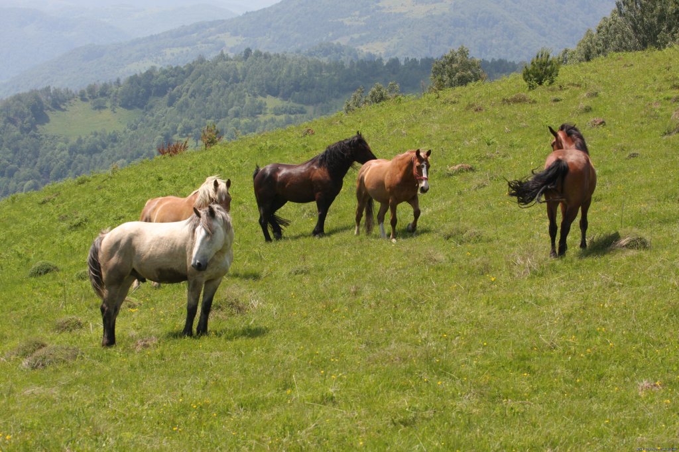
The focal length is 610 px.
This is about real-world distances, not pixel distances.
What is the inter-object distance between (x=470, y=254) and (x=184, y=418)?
9.16 meters

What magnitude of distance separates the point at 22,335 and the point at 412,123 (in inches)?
899

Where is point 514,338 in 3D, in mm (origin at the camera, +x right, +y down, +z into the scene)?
(2847, 1831, 9922)

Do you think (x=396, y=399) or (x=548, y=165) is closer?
(x=396, y=399)

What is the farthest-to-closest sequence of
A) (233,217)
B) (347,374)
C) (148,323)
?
(233,217) > (148,323) > (347,374)

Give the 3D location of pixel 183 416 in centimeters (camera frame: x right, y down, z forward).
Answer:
(-207, 253, 808)

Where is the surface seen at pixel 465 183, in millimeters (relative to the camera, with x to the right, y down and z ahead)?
(4683, -1561, 22578)

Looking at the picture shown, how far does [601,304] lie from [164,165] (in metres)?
30.0

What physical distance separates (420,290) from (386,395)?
15.7 feet

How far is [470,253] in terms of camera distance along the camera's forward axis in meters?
15.4

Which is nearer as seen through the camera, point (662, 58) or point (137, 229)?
point (137, 229)

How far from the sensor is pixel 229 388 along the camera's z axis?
8898 mm

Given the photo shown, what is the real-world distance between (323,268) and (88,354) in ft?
21.9

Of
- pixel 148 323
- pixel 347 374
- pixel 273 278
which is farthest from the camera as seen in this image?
pixel 273 278

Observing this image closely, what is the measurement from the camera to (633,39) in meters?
54.4

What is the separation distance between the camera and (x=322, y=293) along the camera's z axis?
13.8 meters

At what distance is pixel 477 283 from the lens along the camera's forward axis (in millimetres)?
12875

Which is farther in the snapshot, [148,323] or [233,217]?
[233,217]

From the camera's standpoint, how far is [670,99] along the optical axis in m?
27.4

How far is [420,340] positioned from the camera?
10211 mm

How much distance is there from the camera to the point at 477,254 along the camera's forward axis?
49.7 ft

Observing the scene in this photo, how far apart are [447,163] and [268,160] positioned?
34.9ft

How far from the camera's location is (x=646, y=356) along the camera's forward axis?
8758mm
